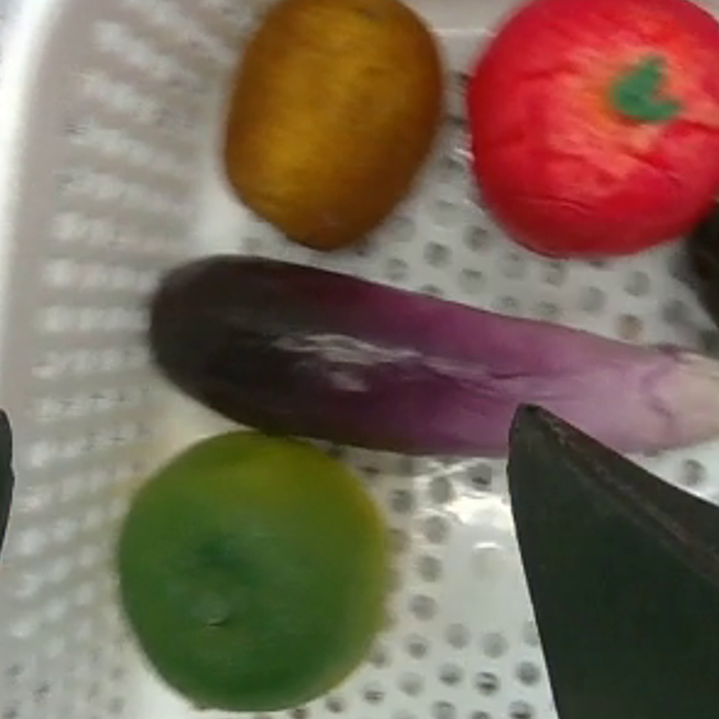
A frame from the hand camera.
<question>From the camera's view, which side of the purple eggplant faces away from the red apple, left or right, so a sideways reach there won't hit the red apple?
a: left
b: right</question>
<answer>a</answer>
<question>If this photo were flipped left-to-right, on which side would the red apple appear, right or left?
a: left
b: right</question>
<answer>a</answer>
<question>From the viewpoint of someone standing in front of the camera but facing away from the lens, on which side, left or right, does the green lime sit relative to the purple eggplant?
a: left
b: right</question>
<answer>a</answer>
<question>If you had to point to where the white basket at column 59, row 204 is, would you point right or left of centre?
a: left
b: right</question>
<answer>a</answer>
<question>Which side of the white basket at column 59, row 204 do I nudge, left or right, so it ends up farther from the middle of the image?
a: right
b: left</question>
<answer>a</answer>
